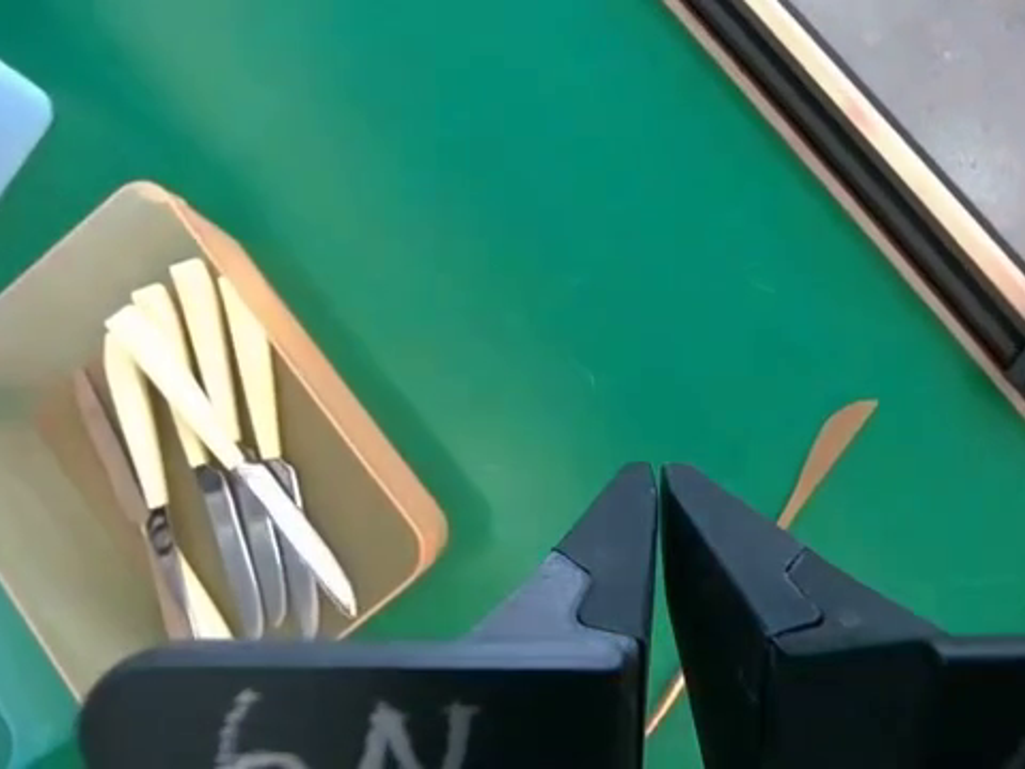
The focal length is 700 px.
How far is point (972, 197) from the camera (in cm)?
118.2
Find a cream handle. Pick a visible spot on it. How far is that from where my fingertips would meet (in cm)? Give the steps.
Where the fingertips would meet: pixel (676, 501), depth: about 10.9 cm
Cream handle: pixel (191, 276), depth: about 40.4 cm
Ahead = object depth - fingertip depth = 40.4 - 10.9 = 29.5 cm
Right of the fingertips: about -25.5 cm
Down from the fingertips: about -8.1 cm
Distance = sqrt(ahead^2 + right^2 + down^2) = sqrt(29.5^2 + (-25.5)^2 + (-8.1)^2) = 39.8 cm
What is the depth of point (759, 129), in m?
0.393
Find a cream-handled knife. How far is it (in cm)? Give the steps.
Position in the image: (133, 330)
Opposite edges: (117, 311), (354, 597)
Apparent span = sqrt((354 - 117)^2 + (597 - 311)^2) = 371 px
True span: about 21.3 cm
Distance from the camera = focal length * true span / apparent span = 700 * 21.3 / 371 = 40.2 cm
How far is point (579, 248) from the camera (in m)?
0.398
